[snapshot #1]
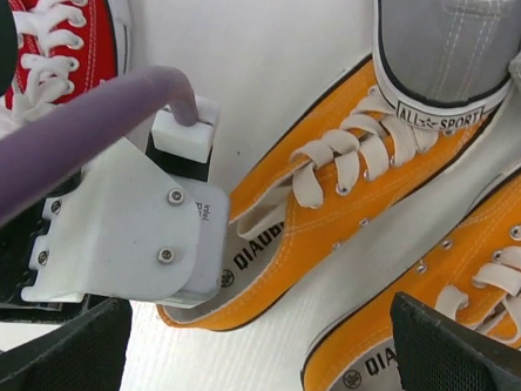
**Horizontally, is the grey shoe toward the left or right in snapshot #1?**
right

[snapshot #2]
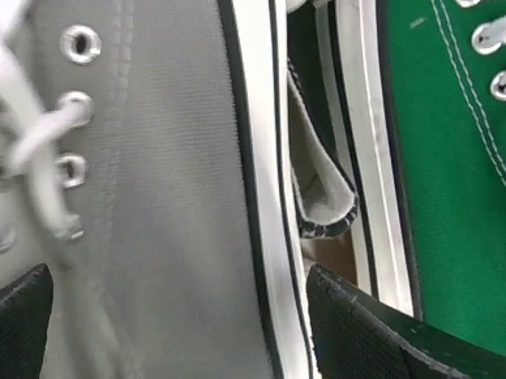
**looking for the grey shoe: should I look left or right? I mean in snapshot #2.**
left

